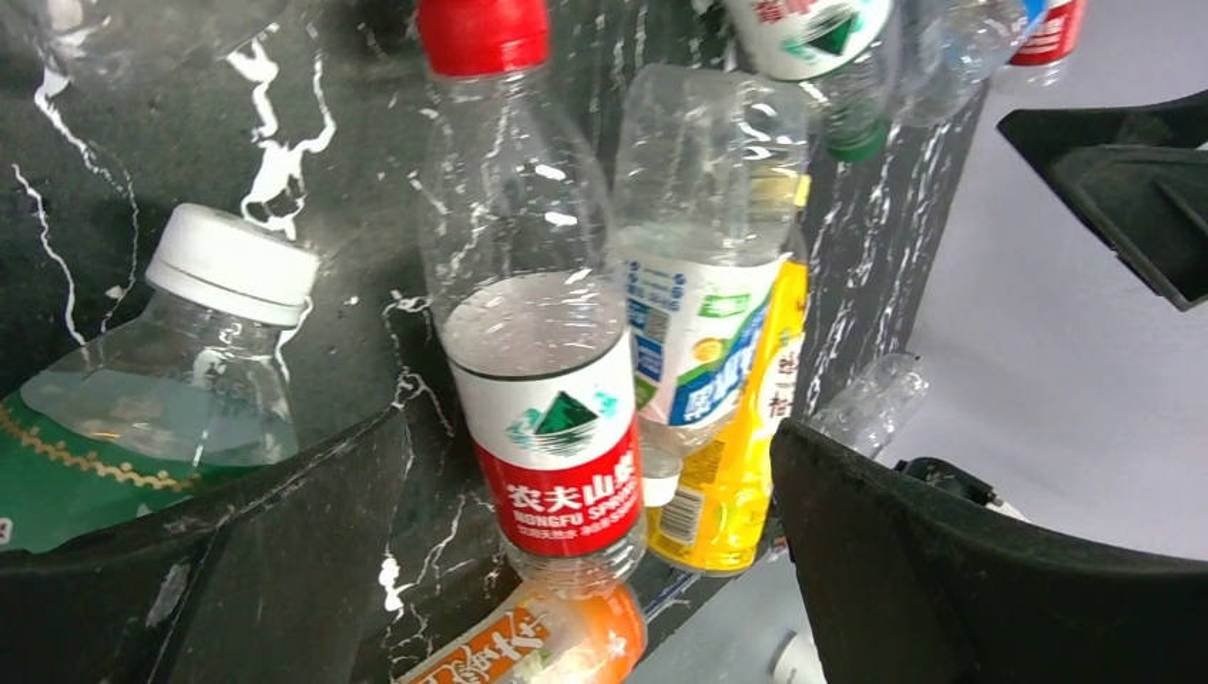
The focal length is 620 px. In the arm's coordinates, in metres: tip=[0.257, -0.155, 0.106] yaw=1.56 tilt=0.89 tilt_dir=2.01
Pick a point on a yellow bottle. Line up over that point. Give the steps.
Yellow bottle: pixel (707, 527)
Going straight down, the gripper lands at: (441, 344)
Error right in the image: about 0.124 m
Error up in the image: about -0.155 m
Image right, in the arm's axes = (cos(yaw), sin(yaw)) = (cos(1.56), sin(1.56)) = (0.011, 1.000)
Image up, in the arm's axes = (-sin(yaw), cos(yaw)) = (-1.000, 0.011)
Move = error right * image right + error up * image up = 0.124 * (0.011, 1.000) + (-0.155) * (-1.000, 0.011) = (0.156, 0.122) m
New position = tip + move = (0.257, -0.155) + (0.156, 0.122) = (0.413, -0.033) m
Length of the move = sqrt(0.156^2 + 0.122^2) = 0.198 m
Lined up before moving (within 0.02 m)? 0.198 >= 0.02, so no
